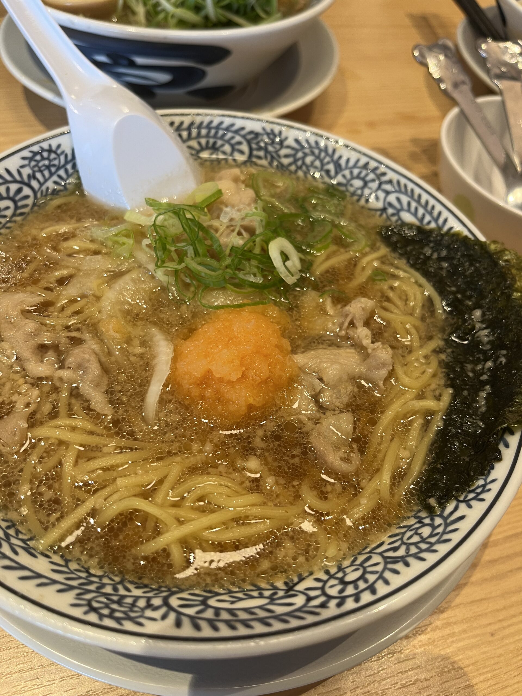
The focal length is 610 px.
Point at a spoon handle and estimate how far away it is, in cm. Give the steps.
Position in the image: (463, 97)
Opposite edges: (429, 46), (513, 175)
Size in the image = √((513 - 429)² + (175 - 46)²) = 154 px
Physical size ≈ 8.0 cm
Distance = focal length · physical size / size in the image = 610 · 8.0 / 154 = 31.7 cm
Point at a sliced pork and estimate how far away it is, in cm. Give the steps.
Position in the image: (347, 364)
Opposite edges: (297, 363), (392, 366)
Size in the image = √((392 - 297)² + (366 - 363)²) = 95 px
Physical size ≈ 3.7 cm
Distance = focal length · physical size / size in the image = 610 · 3.7 / 95 = 23.8 cm
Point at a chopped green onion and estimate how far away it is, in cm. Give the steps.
Position in the image: (287, 265)
Opposite edges: (276, 239), (294, 282)
Size in the image = √((294 - 276)² + (282 - 239)²) = 47 px
Physical size ≈ 2.0 cm
Distance = focal length · physical size / size in the image = 610 · 2.0 / 47 = 26.0 cm
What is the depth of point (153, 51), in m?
0.280
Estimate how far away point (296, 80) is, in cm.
35.1
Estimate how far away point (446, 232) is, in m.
0.265
